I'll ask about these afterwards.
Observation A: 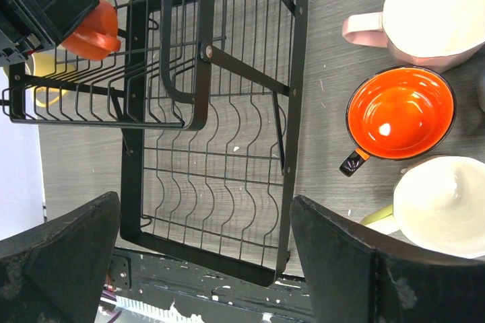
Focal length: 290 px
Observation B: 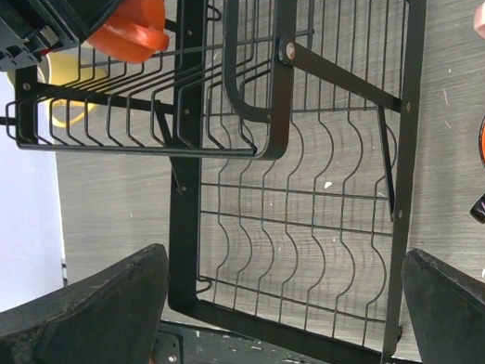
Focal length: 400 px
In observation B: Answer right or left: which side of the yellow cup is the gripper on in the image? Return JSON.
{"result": "right"}
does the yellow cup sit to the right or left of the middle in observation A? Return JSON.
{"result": "left"}
